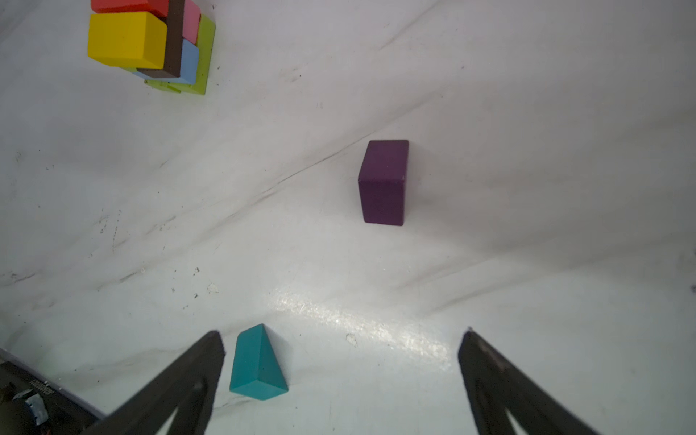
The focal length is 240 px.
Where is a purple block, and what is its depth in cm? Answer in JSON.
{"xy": [385, 162], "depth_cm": 16.2}
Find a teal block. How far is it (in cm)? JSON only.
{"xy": [257, 381], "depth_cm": 18.6}
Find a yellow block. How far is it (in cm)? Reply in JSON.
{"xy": [127, 42], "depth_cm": 17.5}
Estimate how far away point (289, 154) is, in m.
0.20
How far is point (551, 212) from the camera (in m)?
0.15
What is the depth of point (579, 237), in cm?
14.6
